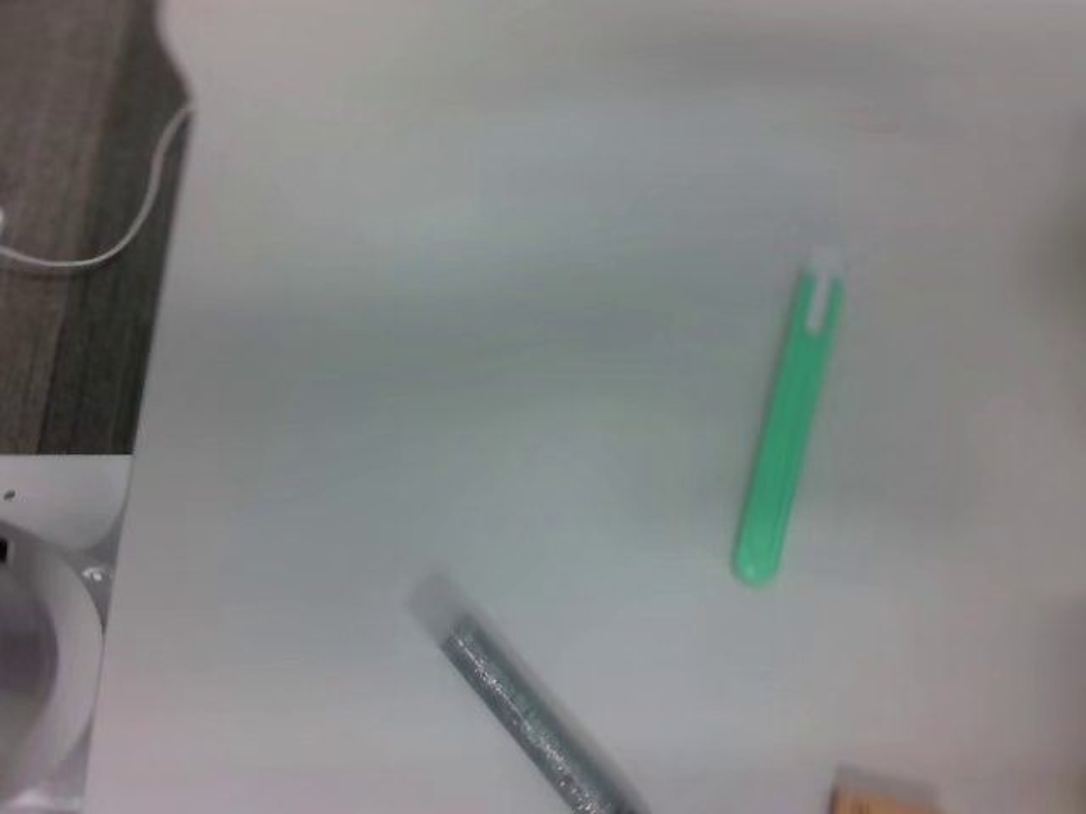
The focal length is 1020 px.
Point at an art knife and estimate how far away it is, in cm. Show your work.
Pixel: (789, 433)
Edges: (749, 582), (828, 255)
Apparent size = sqrt((828 - 749)**2 + (582 - 255)**2) = 336 px
Physical size ~ 12.5 cm
Depth = focal length * physical size / apparent size = 1020 * 12.5 / 336 = 37.9 cm
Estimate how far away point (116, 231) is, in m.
1.325
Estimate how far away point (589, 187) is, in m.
0.400
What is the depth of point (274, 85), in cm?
42.6
